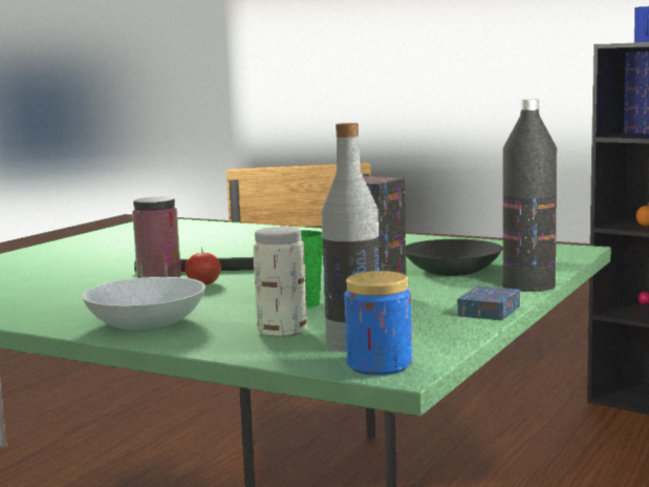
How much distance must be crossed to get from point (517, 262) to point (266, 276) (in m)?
0.46

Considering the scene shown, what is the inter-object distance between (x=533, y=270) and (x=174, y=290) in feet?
1.90

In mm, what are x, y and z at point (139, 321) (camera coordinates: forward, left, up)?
(1385, 264, -112)

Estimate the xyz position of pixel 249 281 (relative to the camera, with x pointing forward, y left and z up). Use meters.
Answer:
(1.716, 0.134, -0.068)

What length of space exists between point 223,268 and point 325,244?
0.56 meters

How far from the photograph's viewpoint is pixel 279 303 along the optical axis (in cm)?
134.5

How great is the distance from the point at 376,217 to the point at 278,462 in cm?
169.3

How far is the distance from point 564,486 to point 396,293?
163.1cm

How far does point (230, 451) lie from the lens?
290.7 centimetres

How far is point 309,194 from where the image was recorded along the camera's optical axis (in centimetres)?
280.9

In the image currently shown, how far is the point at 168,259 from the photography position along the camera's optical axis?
1.72 m

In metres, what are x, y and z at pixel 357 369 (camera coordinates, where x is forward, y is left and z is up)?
(1.190, -0.040, -0.157)

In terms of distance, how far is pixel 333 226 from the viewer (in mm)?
1259

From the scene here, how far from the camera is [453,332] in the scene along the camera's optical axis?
53.43 inches

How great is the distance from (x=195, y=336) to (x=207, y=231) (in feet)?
2.88

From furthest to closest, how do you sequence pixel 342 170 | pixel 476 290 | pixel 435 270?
pixel 435 270 > pixel 476 290 > pixel 342 170

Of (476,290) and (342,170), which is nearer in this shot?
(342,170)

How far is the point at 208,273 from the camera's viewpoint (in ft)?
5.49

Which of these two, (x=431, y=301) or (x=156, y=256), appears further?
(x=156, y=256)

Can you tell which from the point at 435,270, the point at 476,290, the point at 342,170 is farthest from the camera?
the point at 435,270

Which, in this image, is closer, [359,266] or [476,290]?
[359,266]

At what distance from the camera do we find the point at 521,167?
1.53 m

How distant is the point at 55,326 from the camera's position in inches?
57.66
